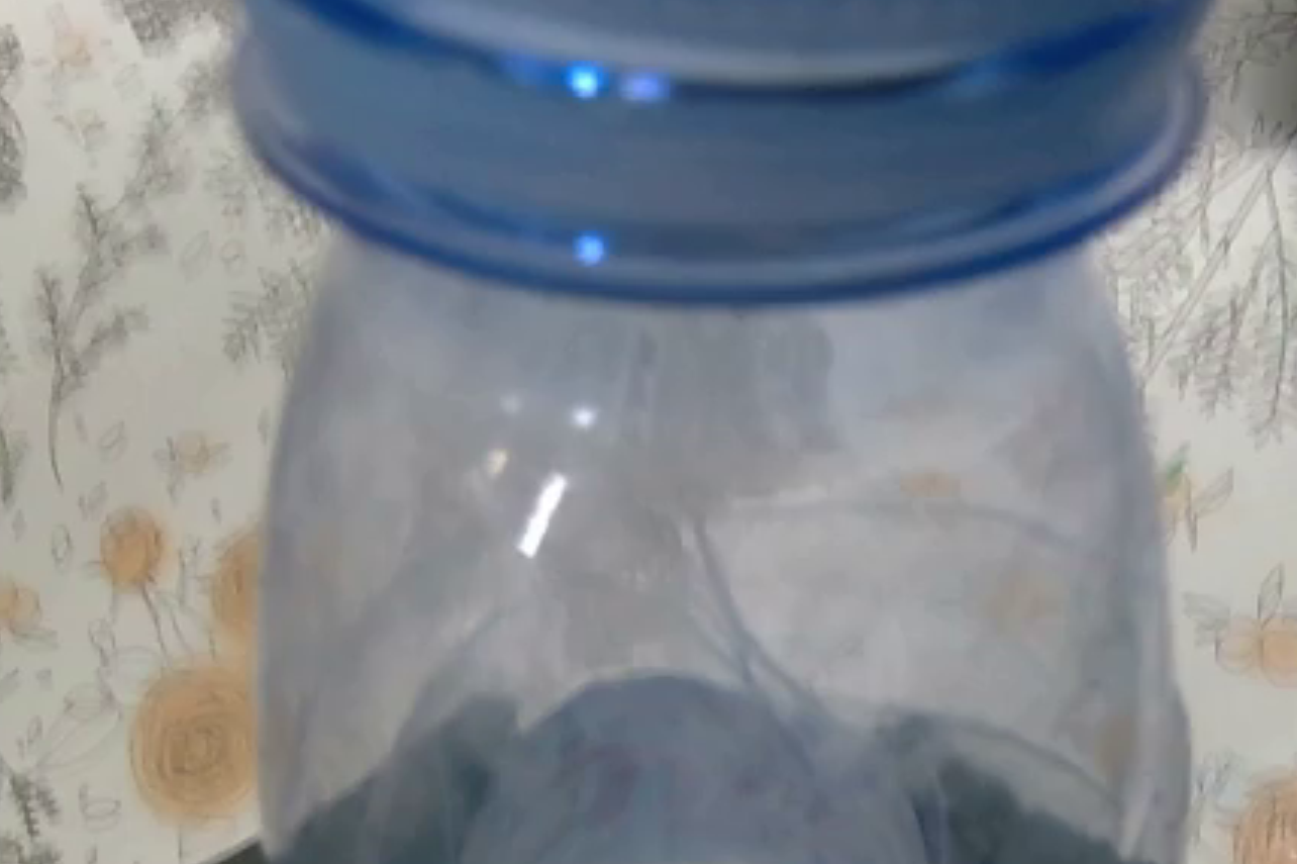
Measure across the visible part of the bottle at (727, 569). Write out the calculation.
Actual size ≈ 22.3 cm
Edges: (265, 569), (1162, 569)
Apparent size = 1162 - 265 = 897 px
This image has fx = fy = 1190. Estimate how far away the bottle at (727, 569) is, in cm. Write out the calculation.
Depth = focal length × actual size / apparent size = 1190 × 22.3 / 897 = 29.6 cm
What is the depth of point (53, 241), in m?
0.33
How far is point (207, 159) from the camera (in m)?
0.33
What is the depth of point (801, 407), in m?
0.30
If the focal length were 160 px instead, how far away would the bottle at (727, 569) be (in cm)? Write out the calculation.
Depth = focal length × actual size / apparent size = 160 × 22.3 / 897 = 4.0 cm
